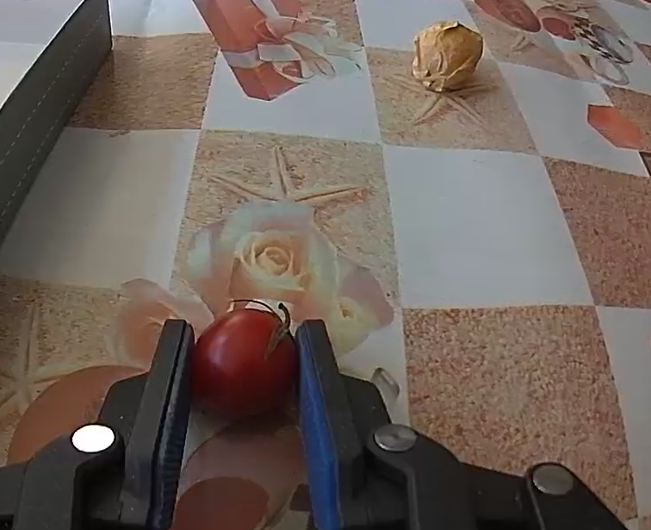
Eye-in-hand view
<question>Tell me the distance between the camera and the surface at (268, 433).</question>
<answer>11.7cm</answer>
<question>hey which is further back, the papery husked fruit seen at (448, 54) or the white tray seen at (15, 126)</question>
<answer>The papery husked fruit</answer>
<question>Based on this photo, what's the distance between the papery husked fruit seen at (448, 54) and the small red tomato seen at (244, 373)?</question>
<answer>14.8cm</answer>
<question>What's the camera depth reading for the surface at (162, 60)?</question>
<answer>19.8cm</answer>
